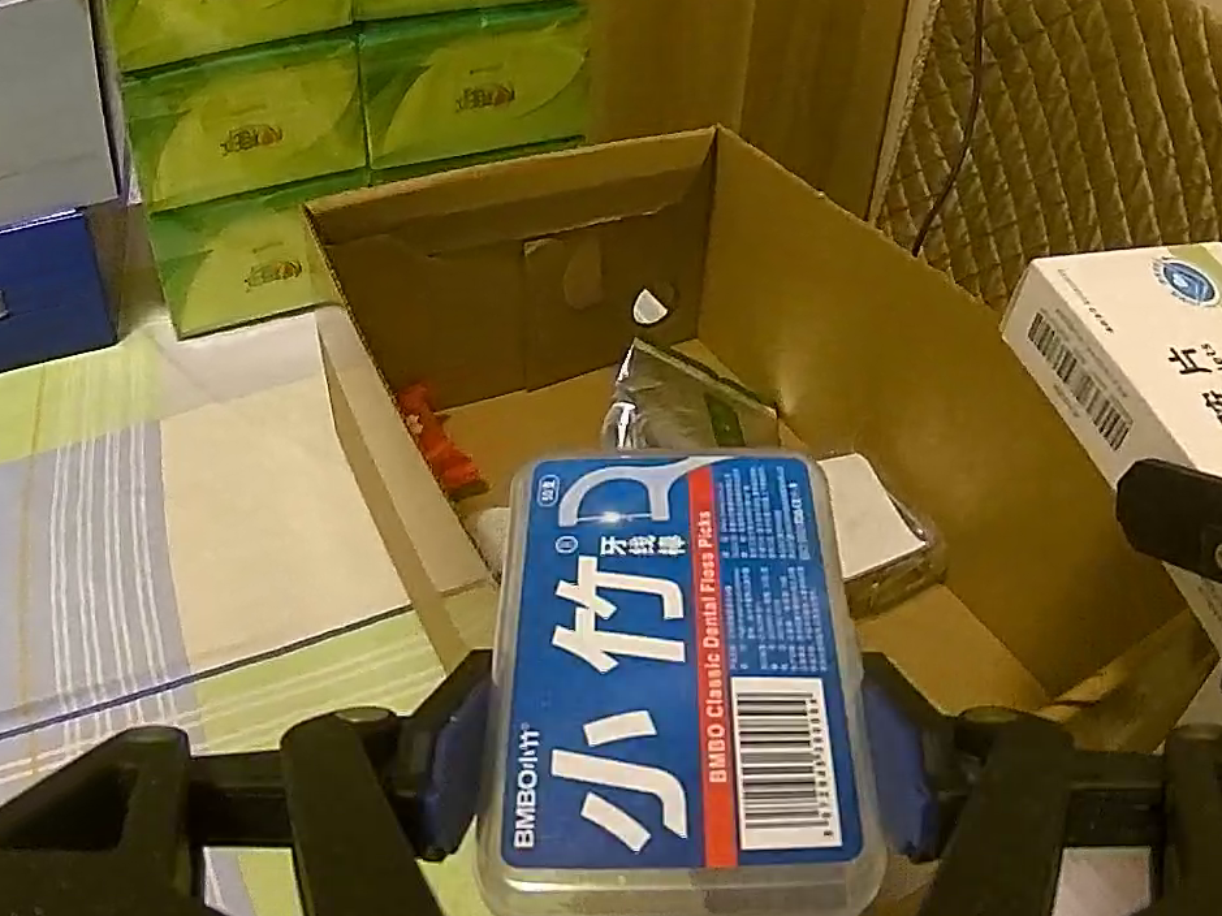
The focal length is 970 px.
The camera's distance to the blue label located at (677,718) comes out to 127 mm.
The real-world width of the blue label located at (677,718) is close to 45 mm.
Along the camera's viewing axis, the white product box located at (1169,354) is 191 mm out.
